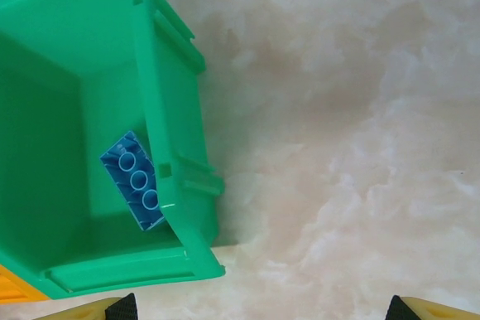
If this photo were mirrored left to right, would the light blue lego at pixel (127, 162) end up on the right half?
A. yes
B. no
A.

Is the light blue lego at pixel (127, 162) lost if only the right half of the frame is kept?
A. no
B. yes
B.

